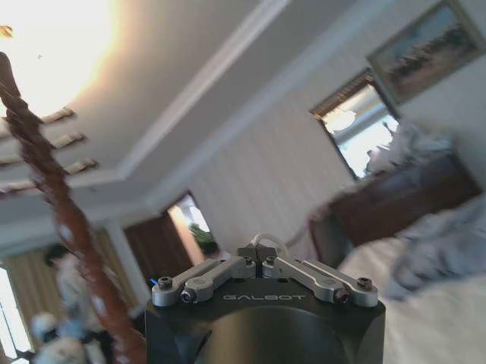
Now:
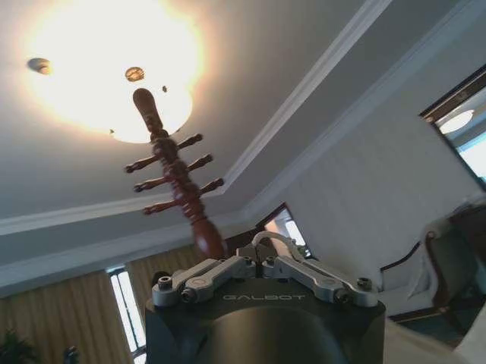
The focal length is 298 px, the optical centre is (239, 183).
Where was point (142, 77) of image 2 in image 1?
[11, 37]
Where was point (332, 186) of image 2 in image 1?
[234, 173]
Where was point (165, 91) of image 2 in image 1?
[39, 59]
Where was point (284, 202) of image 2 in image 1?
[188, 189]
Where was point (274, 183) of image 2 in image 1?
[179, 169]
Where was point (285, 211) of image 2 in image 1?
[189, 197]
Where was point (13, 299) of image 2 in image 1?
out of view
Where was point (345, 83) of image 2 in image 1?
[247, 74]
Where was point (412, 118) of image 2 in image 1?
[304, 114]
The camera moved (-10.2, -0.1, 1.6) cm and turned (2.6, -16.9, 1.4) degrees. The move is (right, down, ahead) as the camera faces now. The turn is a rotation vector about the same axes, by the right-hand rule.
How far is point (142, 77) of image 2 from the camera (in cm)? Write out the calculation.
Match in image 1: (11, 37)
Lens distortion: small
Without the rotation = (11, 37) rotated by (-2.6, 16.9, -1.4) degrees = (128, 78)
Disparity in x = 128 - 142 = -14 px
Pixels from centre = 128 - 239 = -111 px
Depth = (focal length * move right - pixels from centre * move ahead) / disparity = (298 * (-10.2) - (-111) * 1.6) / (-14) = (-3039.6 - (-177.6)) / (-14) = -2862 / (-14) = 204.4 cm
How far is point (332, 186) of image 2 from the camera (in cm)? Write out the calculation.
Match in image 1: (234, 173)
Lens distortion: small
Without the rotation = (234, 173) rotated by (-2.6, 16.9, -1.4) degrees = (324, 186)
Disparity in x = 324 - 332 = -8 px, too small to triangulate
Depth ~ 401.0 cm
